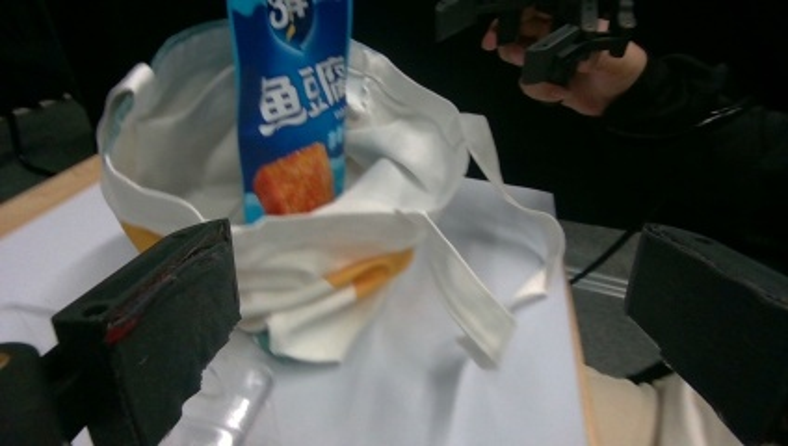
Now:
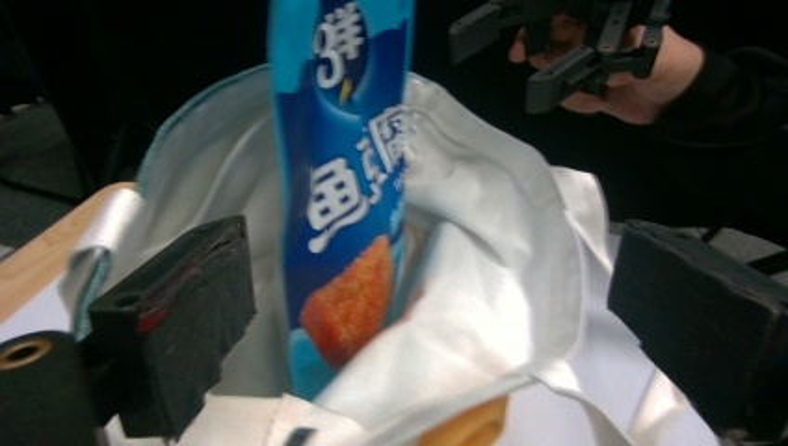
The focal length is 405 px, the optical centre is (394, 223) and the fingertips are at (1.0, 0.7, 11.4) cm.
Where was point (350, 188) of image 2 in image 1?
[293, 99]
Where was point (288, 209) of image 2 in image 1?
[244, 95]
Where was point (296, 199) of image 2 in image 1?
[250, 91]
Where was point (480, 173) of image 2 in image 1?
[414, 125]
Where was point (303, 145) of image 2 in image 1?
[256, 59]
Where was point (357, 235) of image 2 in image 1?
[298, 135]
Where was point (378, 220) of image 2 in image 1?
[316, 130]
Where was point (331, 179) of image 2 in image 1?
[278, 89]
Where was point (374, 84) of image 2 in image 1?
[319, 38]
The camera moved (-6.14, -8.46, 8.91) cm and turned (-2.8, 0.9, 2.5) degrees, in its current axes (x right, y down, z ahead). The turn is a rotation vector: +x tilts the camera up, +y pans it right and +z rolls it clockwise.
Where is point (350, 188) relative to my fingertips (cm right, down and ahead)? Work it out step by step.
Same point in image 1: (293, 99)
Lens distortion: small
Without the rotation = (293, 99) rotated by (2.8, -0.9, -2.5) degrees = (279, 81)
Parallax in y = 81 - 188 = -107 px
Pixels from centre = 81 - 223 = -142 px
Depth = (focal length * move down - pixels from centre * move ahead) / parallax = (405 * (-8.46) - (-142) * 8.91) / (-107) = (-3426.3 - (-1265.22)) / (-107) = -2161.08 / (-107) = 20.2 cm
Right of the camera = (x - centre x) * depth / focal length = (350 - 394) * 20.2 / 405 = -2.2 cm
Down from the camera = (y - centre y) * depth / focal length = (188 - 223) * 20.2 / 405 = -1.7 cm
From the fingertips = (right, down, depth) - fingertips = (-2.2, -1.7, 20.2) - (1.0, 0.7, 11.4) = (-3.2, -2.4, 8.8) cm
Is that point where the fingertips would close? no
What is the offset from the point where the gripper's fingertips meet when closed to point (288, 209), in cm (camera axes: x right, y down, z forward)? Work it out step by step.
Same point in image 1: (244, 95)
Lens distortion: small
Without the rotation = (244, 95) rotated by (2.8, -0.9, -2.5) degrees = (228, 79)
Parallax in y = 79 - 209 = -130 px
Pixels from centre = 79 - 223 = -144 px
Depth = (focal length * move down - pixels from centre * move ahead) / parallax = (405 * (-8.46) - (-144) * 8.91) / (-130) = (-3426.3 - (-1283.04)) / (-130) = -2143.26 / (-130) = 16.5 cm
Right of the camera = (x - centre x) * depth / focal length = (288 - 394) * 16.5 / 405 = -4.3 cm
Down from the camera = (y - centre y) * depth / focal length = (209 - 223) * 16.5 / 405 = -0.6 cm
From the fingertips = (right, down, depth) - fingertips = (-4.3, -0.6, 16.5) - (1.0, 0.7, 11.4) = (-5.3, -1.3, 5.1) cm
Is that point where the fingertips would close? no
